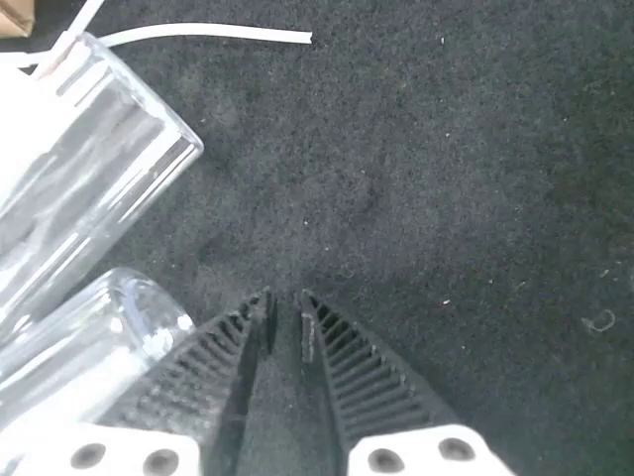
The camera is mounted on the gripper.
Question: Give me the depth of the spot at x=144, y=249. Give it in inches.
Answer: Roughly 5.6 inches.

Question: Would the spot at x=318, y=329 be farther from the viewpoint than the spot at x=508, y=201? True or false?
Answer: False.

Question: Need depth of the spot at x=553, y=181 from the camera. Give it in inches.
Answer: Roughly 5.2 inches.

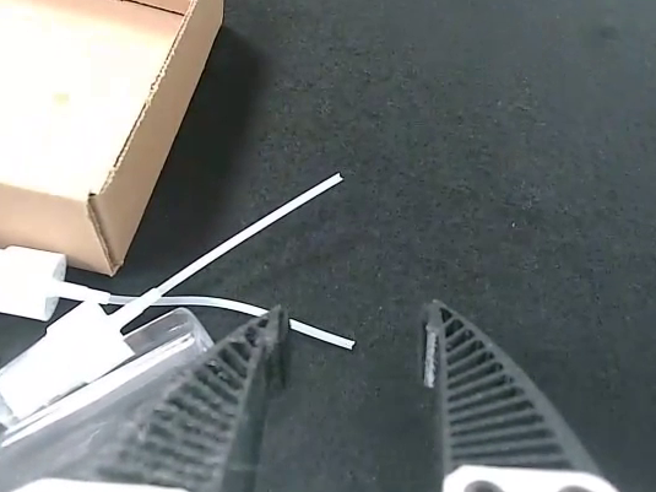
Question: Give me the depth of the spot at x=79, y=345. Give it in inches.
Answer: Roughly 7.2 inches.

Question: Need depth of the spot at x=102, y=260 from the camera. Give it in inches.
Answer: Roughly 7.6 inches.

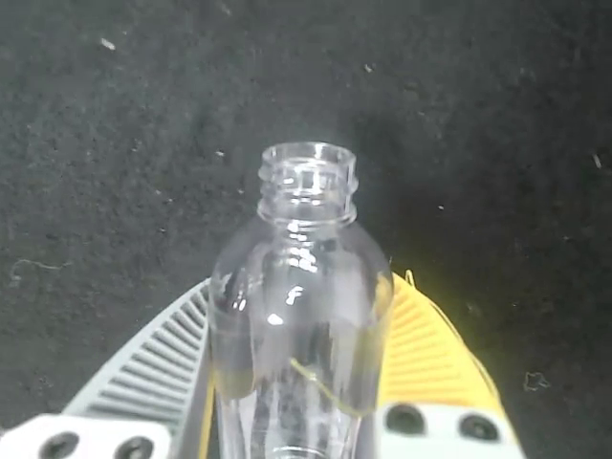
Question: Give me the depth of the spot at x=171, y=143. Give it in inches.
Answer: Roughly 4.8 inches.

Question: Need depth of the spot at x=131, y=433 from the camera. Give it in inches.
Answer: Roughly 2.8 inches.

